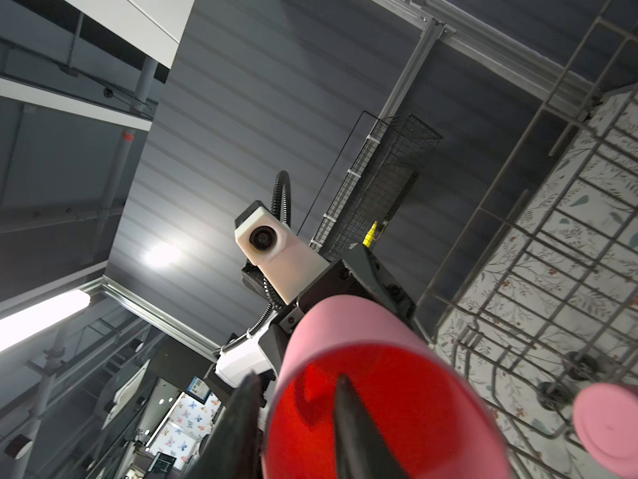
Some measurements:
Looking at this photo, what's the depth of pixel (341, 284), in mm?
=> 219
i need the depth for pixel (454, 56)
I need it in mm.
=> 655
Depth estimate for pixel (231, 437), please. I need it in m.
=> 0.063
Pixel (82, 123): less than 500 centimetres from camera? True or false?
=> true
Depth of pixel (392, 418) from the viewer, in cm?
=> 13.1
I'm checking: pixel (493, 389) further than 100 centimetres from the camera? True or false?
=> false
